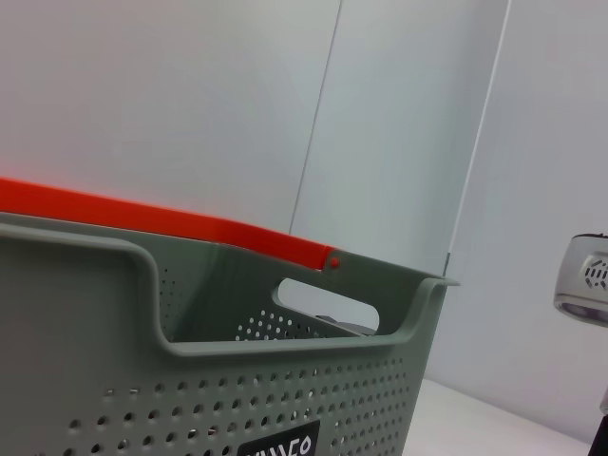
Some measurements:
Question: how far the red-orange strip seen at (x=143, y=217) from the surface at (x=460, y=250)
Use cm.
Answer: 59.2 cm

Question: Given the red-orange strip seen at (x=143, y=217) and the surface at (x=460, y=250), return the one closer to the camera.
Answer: the red-orange strip seen at (x=143, y=217)

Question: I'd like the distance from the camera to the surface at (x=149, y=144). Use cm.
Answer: 49.1 cm

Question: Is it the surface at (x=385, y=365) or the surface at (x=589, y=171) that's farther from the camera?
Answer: the surface at (x=589, y=171)

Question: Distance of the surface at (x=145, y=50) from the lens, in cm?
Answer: 47.0 cm

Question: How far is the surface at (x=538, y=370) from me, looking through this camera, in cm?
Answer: 85.2 cm

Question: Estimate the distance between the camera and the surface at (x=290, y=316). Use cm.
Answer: 51.3 cm

